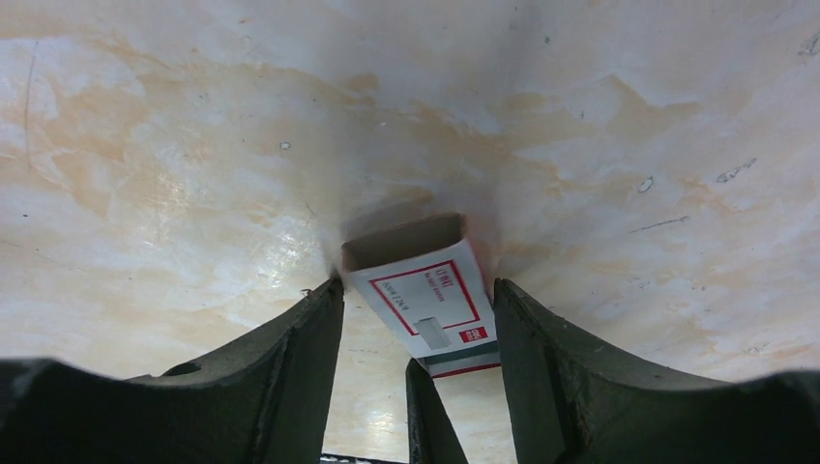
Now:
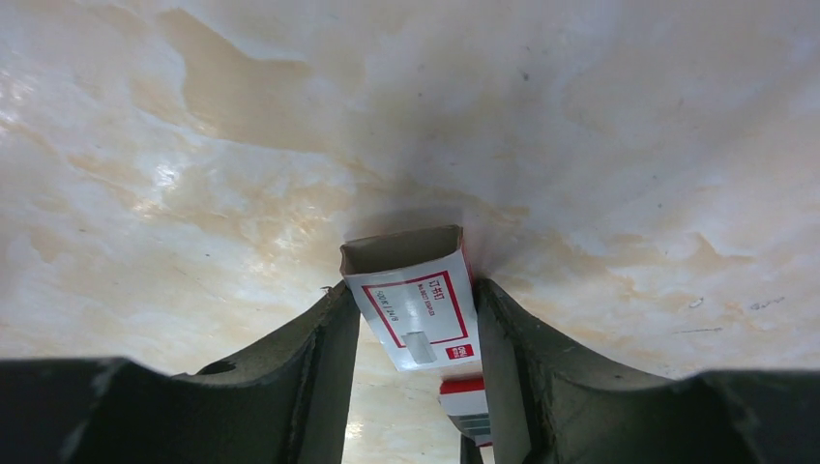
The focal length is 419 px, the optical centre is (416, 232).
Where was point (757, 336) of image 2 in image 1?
[736, 221]
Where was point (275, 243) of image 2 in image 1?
[92, 185]
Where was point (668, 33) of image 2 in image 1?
out of view
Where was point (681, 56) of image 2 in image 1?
out of view
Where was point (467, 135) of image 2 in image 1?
out of view
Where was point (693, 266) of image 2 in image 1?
[624, 130]
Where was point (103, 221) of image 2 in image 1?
out of view
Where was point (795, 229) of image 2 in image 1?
[743, 47]
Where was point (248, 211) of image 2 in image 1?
[31, 145]
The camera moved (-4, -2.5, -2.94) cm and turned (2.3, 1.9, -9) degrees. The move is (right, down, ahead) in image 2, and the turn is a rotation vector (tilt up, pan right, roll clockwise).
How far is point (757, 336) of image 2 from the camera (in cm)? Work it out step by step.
Match in image 1: (736, 221)
Lens distortion: small
Corrected for the turn = (736, 221) rotated by (-2.3, -1.9, 9) degrees = (712, 286)
Parallax in y = 286 - 336 = -50 px
Pixels from centre = 286 - 232 = 54 px
Depth = (focal length * move down - pixels from centre * move ahead) / parallax = (419 * (-2.5) - 54 * (-2.94)) / (-50) = (-1047.5 - (-158.76)) / (-50) = -888.74 / (-50) = 17.8 cm
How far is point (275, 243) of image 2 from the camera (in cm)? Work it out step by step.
Match in image 1: (92, 185)
Lens distortion: small
Corrected for the turn = (92, 185) rotated by (-2.3, -1.9, 9) degrees = (82, 149)
Parallax in x = 82 - 275 = -193 px
Pixels from centre = 82 - 416 = -334 px
Depth = (focal length * move right - pixels from centre * move ahead) / parallax = (419 * (-4) - (-334) * (-2.94)) / (-193) = (-1676 - 981.96) / (-193) = -2657.96 / (-193) = 13.8 cm
